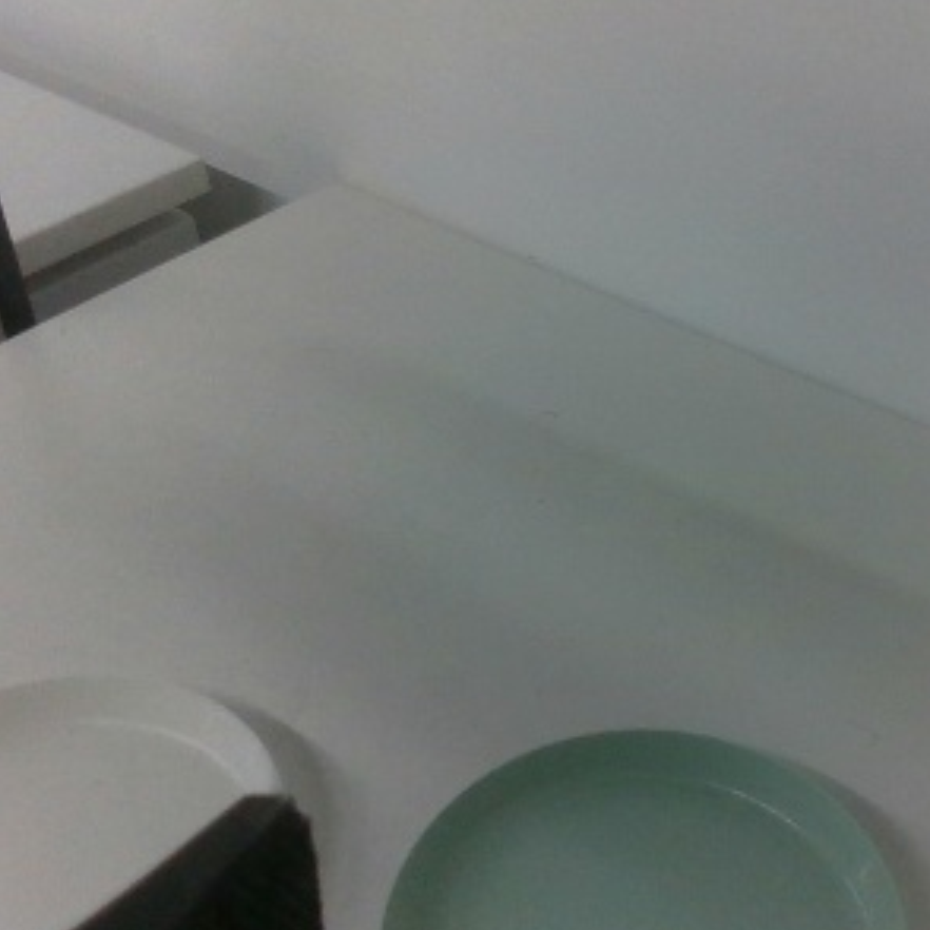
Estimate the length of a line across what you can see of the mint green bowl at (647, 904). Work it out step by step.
Physical span ~ 18.5 cm
Edge pixels: (390, 904), (899, 904)
Apparent span = 899 - 390 = 509 px
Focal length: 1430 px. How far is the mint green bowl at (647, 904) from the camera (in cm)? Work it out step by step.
Distance from the camera = focal length * physical span / apparent span = 1430 * 18.5 / 509 = 52.0 cm
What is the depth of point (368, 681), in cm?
61.3
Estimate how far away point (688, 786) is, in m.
0.570
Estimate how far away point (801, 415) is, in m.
0.779
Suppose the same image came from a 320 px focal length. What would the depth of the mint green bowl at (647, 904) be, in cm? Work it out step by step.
Distance from the camera = focal length * physical span / apparent span = 320 * 18.5 / 509 = 11.6 cm
